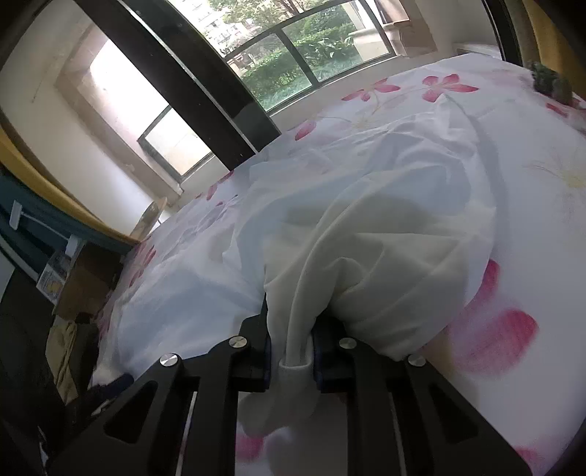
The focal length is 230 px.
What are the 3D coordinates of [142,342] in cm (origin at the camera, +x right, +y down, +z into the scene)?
(-18.4, 12.1, 21.3)

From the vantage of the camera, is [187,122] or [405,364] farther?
[187,122]

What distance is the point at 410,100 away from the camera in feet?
0.687

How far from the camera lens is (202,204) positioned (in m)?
0.382

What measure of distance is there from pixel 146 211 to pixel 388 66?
190.4 centimetres

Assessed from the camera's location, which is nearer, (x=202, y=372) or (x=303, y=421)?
(x=202, y=372)

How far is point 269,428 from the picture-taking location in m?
0.081

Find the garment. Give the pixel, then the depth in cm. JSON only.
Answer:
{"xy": [366, 234], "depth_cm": 9.9}

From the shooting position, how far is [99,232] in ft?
1.398

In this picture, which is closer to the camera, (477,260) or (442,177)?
(477,260)

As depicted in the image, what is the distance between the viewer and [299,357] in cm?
8.5

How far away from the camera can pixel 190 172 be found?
1836 mm

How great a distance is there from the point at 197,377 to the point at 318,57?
191.2 cm

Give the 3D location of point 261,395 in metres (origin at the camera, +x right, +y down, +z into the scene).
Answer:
(-0.014, 0.067, 0.083)

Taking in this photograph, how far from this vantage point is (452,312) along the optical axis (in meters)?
0.082

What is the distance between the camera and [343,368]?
0.071 metres

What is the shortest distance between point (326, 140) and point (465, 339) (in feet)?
0.840

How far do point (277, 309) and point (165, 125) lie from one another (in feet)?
6.793
